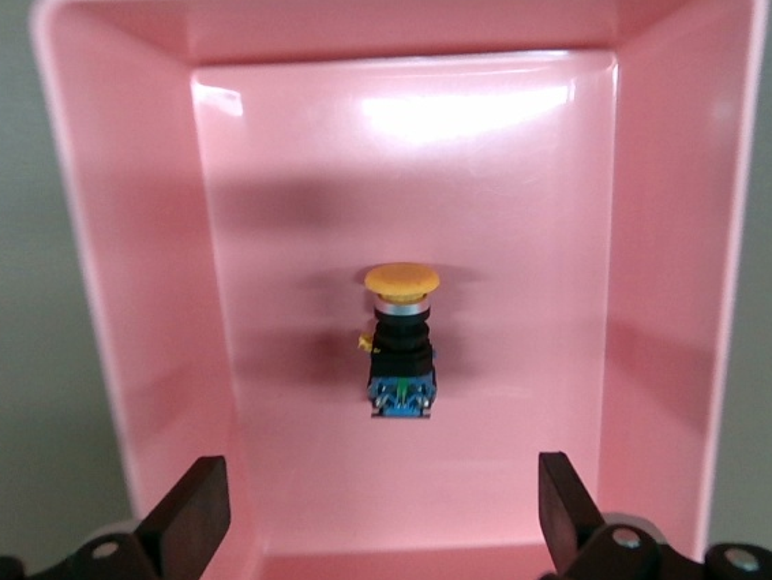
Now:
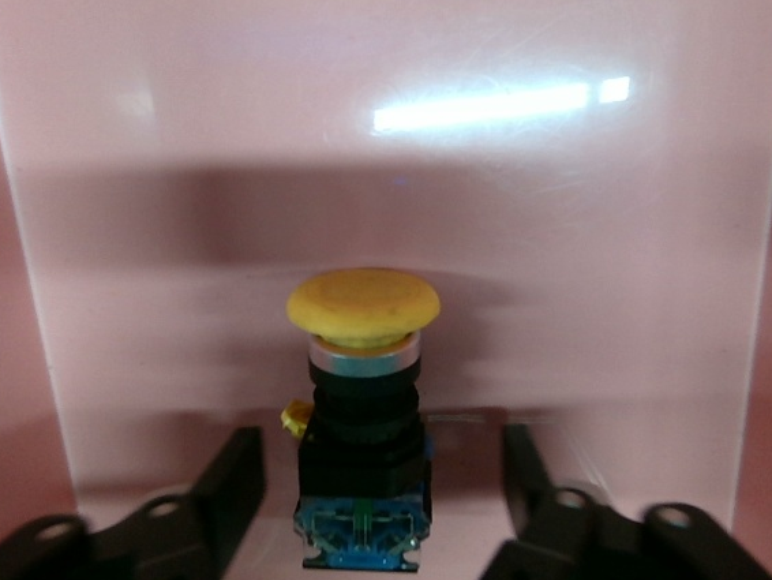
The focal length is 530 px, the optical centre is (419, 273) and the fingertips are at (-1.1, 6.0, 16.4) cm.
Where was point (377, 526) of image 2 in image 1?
[409, 393]
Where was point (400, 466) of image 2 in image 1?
[421, 360]
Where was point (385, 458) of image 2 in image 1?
[414, 357]
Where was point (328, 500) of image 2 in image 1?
[384, 379]
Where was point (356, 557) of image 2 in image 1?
[398, 410]
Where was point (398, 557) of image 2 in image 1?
[420, 410]
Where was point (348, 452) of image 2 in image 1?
[396, 352]
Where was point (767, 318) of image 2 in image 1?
[612, 290]
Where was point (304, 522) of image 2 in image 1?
[373, 391]
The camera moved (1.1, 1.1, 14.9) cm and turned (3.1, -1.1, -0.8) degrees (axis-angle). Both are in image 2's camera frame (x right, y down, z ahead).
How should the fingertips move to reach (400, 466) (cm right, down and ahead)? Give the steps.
In image 1: (421, 360)
Lens distortion: small
With the camera's turn undone = (421, 360) rotated by (-3.1, 1.1, 0.8) degrees = (430, 390)
Shift in y = 390 - 466 = -76 px
Pixels from centre = 390 - 273 = 117 px
Depth = (focal length · move down - pixels from centre · move ahead) / shift = (530 · 1.1 - 117 · 14.9) / (-76) = (583 - 1743.3) / (-76) = -1160.3 / (-76) = 15.3 cm
Right of the camera = (x - centre x) · depth / focal length = (400 - 419) · 15.3 / 530 = -0.5 cm
Down from the camera = (y - centre y) · depth / focal length = (466 - 273) · 15.3 / 530 = 5.6 cm
Offset = (right, down, depth) - fingertips = (-0.5, 5.6, 15.3) - (-1.1, 6.0, 16.4) = (0.6, -0.4, -1.1) cm
Between the fingers? yes
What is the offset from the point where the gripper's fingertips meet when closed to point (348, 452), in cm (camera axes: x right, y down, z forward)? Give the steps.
In image 1: (396, 352)
Lens distortion: small
With the camera's turn undone = (396, 352) rotated by (-3.1, 1.1, 0.8) degrees = (405, 381)
Shift in y = 381 - 452 = -71 px
Pixels from centre = 381 - 273 = 108 px
Depth = (focal length · move down - pixels from centre · move ahead) / shift = (530 · 1.1 - 108 · 14.9) / (-71) = (583 - 1609.2) / (-71) = -1026.2 / (-71) = 14.5 cm
Right of the camera = (x - centre x) · depth / focal length = (348 - 419) · 14.5 / 530 = -1.9 cm
Down from the camera = (y - centre y) · depth / focal length = (452 - 273) · 14.5 / 530 = 4.9 cm
Offset = (right, down, depth) - fingertips = (-1.9, 4.9, 14.5) - (-1.1, 6.0, 16.4) = (-0.8, -1.1, -1.9) cm
Between the fingers? maybe
